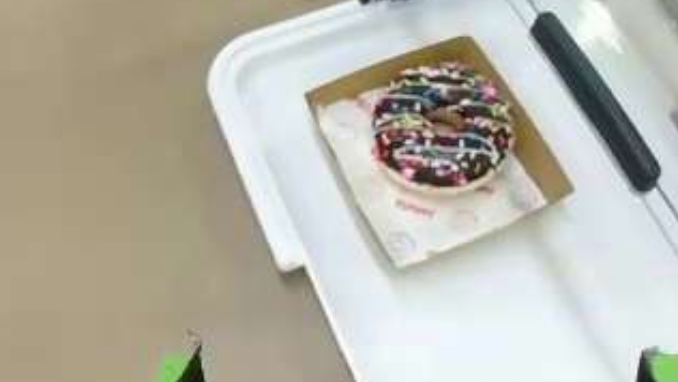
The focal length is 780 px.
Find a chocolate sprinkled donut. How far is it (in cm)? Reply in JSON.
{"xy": [440, 119], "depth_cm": 50.4}
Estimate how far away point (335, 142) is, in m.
0.519
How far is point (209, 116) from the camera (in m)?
0.540
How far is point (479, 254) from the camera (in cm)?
49.1
